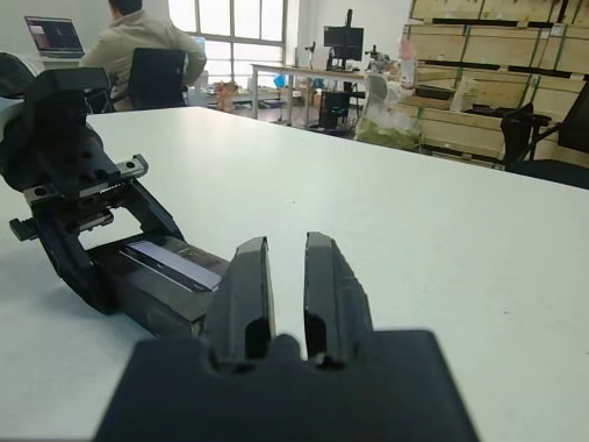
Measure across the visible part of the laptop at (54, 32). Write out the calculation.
Real span ≈ 26.1 cm
Edge pixels: (54, 18), (54, 57)
Span in the image = 57 − 18 = 39 px
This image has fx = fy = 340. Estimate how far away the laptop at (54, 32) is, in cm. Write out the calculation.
Distance = focal length × real span ÷ span in the image = 340 × 26.1 ÷ 39 = 227.5 cm
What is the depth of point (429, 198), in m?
0.43
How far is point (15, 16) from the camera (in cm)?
255.5
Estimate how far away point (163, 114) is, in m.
0.80
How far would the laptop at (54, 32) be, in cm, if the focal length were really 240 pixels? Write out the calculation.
Distance = focal length × real span ÷ span in the image = 240 × 26.1 ÷ 39 = 160.6 cm
